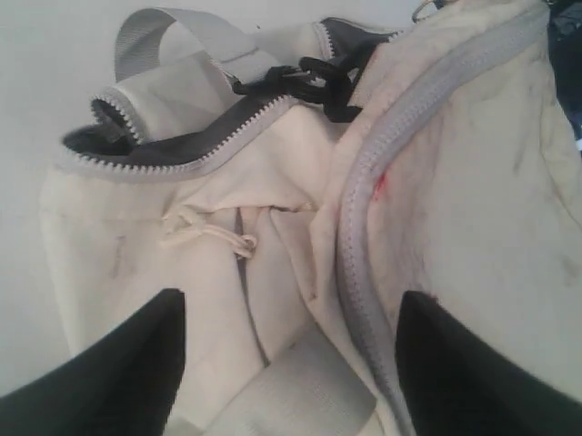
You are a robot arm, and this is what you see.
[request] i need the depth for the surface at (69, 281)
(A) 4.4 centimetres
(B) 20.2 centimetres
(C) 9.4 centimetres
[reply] (B)
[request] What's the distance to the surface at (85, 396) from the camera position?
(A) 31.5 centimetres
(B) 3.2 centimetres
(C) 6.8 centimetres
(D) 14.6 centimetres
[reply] (C)
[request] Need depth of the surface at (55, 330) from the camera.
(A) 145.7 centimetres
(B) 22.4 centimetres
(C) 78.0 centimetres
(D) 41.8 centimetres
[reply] (B)
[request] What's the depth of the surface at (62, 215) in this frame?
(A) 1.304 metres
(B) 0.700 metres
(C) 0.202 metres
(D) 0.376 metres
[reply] (C)
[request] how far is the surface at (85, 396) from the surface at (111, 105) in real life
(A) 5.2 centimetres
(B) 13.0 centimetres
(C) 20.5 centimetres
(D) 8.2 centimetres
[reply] (C)
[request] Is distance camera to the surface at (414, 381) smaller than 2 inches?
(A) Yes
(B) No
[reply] (B)
